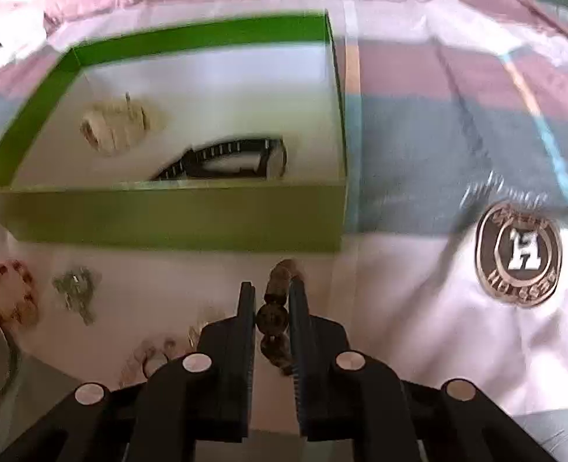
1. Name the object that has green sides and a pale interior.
A box
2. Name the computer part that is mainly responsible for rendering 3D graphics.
The graphics card (GPU)
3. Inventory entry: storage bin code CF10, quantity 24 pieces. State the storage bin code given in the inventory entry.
The storage bin code is CF10.
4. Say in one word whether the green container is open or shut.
Open
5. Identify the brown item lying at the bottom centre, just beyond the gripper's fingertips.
A beaded bracelet
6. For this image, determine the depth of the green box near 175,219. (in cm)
Estimated at 20.6 centimetres.
